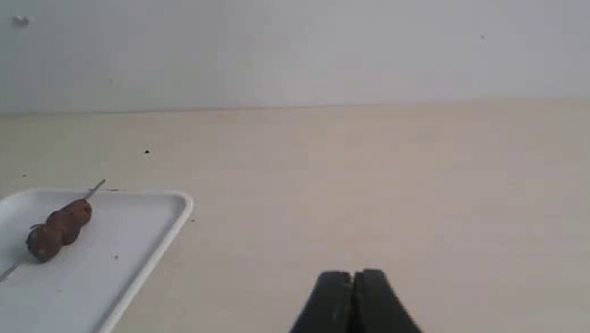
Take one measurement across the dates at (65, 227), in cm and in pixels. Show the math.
True span ~ 2.9 cm
Edge pixels: (53, 211), (75, 239)
Span in pixels = sqrt((75 - 53)**2 + (239 - 211)**2) = 36 px
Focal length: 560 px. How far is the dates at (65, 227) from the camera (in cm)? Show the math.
Distance = focal length * true span / span in pixels = 560 * 2.9 / 36 = 45.1 cm
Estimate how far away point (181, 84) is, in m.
0.70
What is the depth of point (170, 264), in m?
0.44
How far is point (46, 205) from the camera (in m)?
0.53
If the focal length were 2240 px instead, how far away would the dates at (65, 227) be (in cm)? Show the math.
Distance = focal length * true span / span in pixels = 2240 * 2.9 / 36 = 180.4 cm
